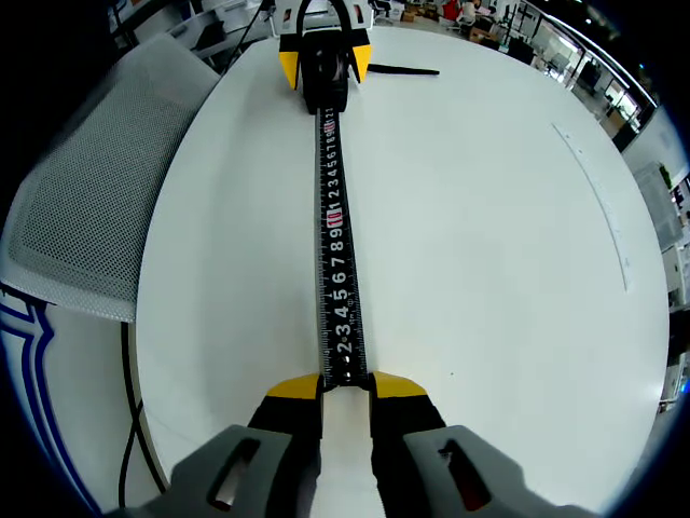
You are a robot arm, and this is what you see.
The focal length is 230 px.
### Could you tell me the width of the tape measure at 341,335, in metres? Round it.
Something like 0.02 m.

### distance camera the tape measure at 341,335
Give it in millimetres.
It's about 125 mm away.

